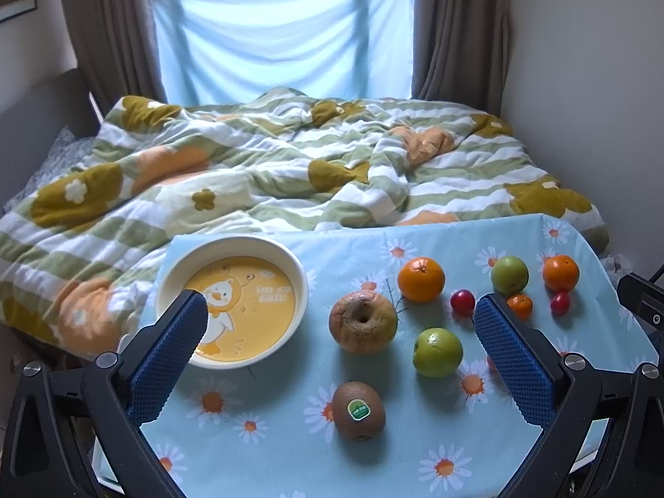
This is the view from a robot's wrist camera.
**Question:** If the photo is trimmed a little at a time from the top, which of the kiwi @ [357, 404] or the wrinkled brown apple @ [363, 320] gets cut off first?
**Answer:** The wrinkled brown apple

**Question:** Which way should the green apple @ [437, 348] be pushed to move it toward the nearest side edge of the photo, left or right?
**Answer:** Right

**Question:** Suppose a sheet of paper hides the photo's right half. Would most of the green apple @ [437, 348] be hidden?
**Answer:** Yes

